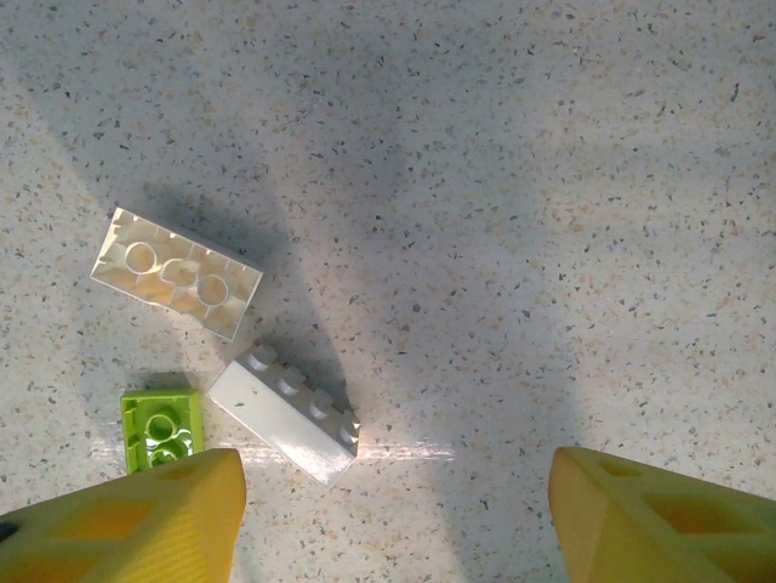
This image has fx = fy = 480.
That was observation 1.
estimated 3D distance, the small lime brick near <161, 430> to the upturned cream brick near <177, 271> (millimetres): 75
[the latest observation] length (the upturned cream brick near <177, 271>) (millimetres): 64
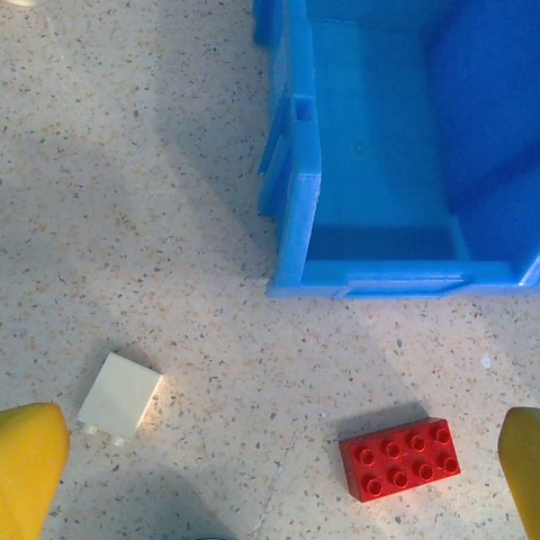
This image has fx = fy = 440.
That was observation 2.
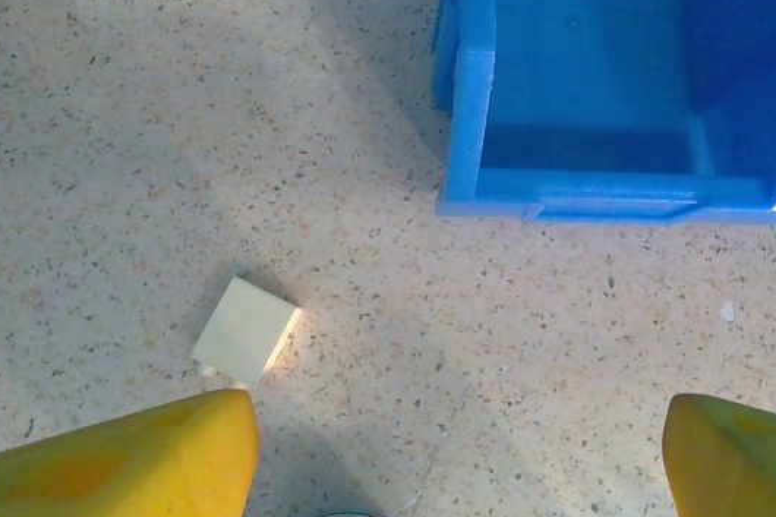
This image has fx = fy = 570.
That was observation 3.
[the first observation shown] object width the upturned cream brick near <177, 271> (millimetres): 30
